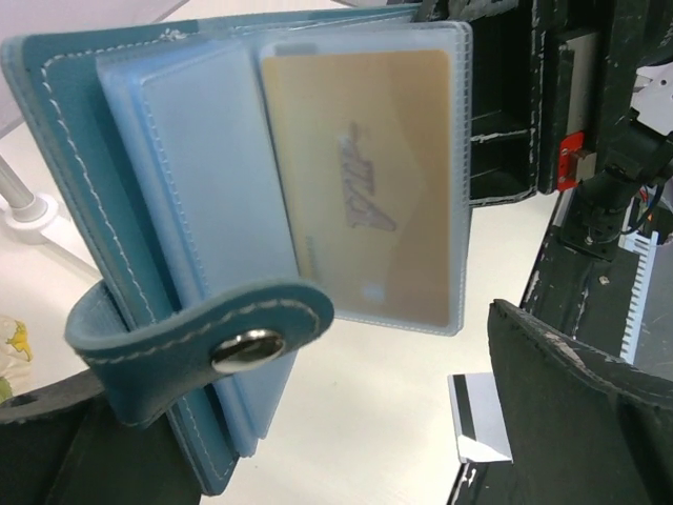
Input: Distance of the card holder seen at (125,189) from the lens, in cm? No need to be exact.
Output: About 9 centimetres.
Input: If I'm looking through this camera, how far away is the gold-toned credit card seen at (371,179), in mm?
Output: About 126 millimetres.
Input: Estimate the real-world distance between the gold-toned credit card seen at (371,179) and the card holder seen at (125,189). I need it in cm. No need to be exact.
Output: About 6 centimetres.
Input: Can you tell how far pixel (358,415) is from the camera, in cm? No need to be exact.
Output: About 45 centimetres.
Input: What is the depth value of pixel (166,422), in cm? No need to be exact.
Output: About 10 centimetres.
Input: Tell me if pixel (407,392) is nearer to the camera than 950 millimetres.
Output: Yes.
